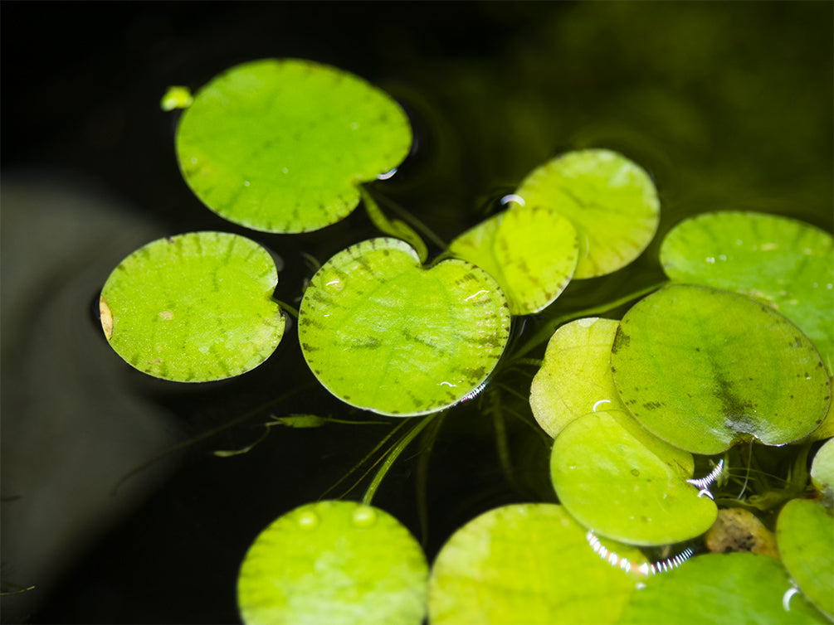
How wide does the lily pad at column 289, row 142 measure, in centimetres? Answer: About 2.7 centimetres.
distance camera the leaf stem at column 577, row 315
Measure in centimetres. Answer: About 9.1 centimetres.
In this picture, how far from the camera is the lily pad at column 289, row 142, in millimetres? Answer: About 98 millimetres.
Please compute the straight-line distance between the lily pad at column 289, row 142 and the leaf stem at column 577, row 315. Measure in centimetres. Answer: About 3.8 centimetres.
